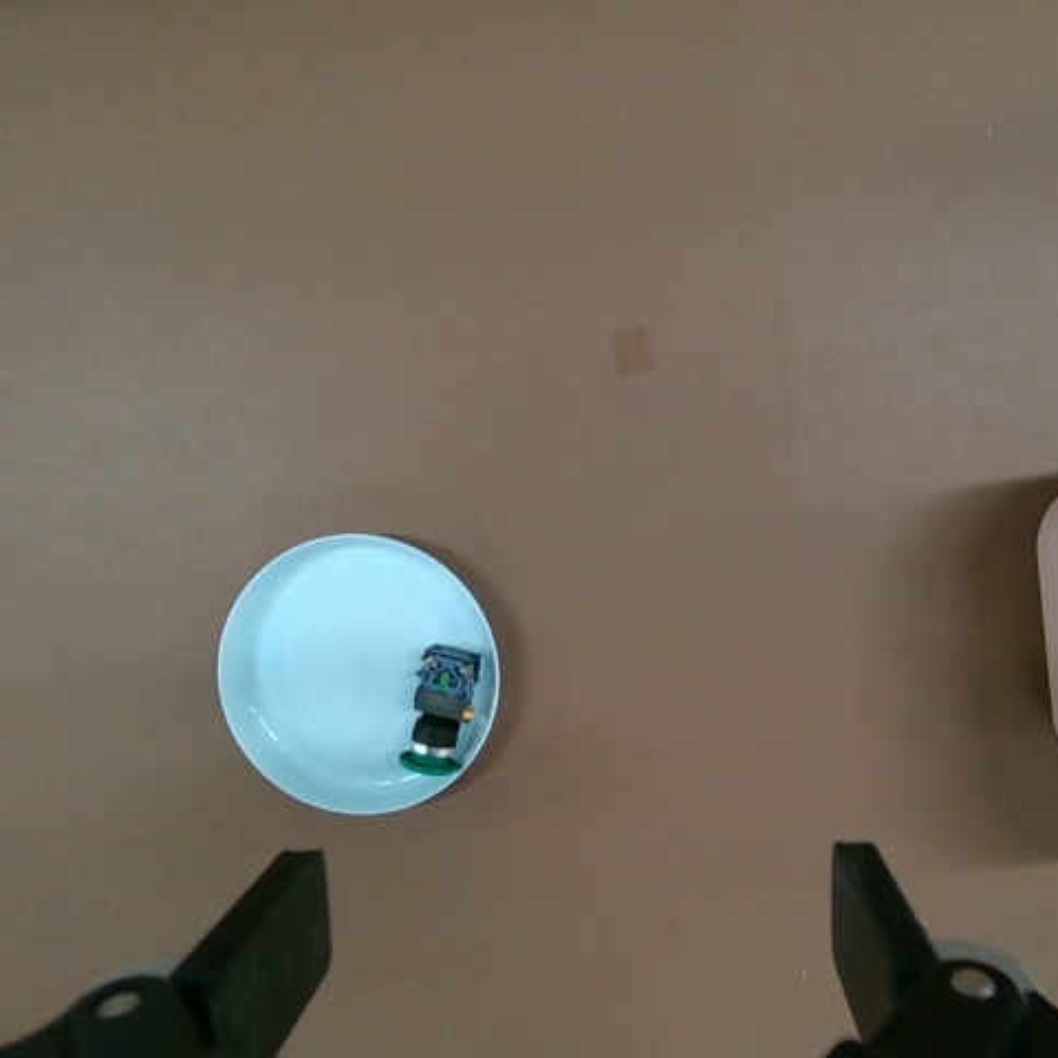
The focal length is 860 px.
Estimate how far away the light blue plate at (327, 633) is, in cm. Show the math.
Physical size ≈ 18.3 cm
Edges: (359, 536), (359, 814)
Apparent size = 814 − 536 = 278 px
Distance from the camera = focal length × physical size ÷ apparent size = 860 × 18.3 ÷ 278 = 56.6 cm
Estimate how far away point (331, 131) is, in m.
0.546
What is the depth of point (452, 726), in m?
0.546
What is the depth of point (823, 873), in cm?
56.9
